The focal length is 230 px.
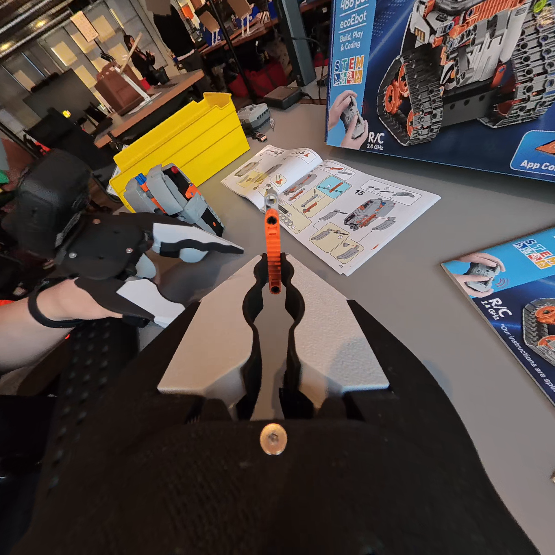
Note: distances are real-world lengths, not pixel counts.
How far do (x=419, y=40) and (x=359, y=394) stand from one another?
0.296m

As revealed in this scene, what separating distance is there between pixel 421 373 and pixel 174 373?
2.84 inches

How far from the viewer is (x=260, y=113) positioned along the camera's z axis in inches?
21.56

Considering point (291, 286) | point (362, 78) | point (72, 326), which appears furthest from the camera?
point (72, 326)

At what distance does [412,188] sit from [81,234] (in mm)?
332

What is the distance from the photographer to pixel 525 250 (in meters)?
0.166

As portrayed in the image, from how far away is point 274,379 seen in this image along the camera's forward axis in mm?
192

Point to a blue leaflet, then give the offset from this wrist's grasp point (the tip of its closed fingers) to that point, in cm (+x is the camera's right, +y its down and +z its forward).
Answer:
(510,300), offset (15.6, 2.8, 0.1)

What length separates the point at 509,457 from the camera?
119 millimetres

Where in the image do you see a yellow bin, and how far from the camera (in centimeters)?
(192, 141), 45.1 centimeters

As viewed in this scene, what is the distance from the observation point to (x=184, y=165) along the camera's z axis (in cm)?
47.2

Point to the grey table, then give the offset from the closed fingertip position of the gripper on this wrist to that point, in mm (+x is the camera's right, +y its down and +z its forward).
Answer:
(431, 332), offset (111, 53, 13)

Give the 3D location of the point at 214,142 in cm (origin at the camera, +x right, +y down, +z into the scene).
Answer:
(-12.8, -27.3, 47.1)

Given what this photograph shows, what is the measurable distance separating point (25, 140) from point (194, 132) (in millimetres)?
2802

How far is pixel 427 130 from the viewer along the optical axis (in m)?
0.224

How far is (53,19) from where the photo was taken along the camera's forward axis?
4467 millimetres

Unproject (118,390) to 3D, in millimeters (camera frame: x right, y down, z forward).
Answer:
(-43, 31, 64)

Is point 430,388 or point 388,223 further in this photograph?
point 388,223

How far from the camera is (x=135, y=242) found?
23.0 centimetres

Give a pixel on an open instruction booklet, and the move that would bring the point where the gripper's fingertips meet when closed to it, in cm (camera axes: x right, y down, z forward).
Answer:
[345,210], offset (8.2, -6.6, 12.0)

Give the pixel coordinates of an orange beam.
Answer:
(272,237)

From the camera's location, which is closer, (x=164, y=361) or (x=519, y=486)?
(x=164, y=361)

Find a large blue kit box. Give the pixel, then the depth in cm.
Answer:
[450, 75], 19.5 cm
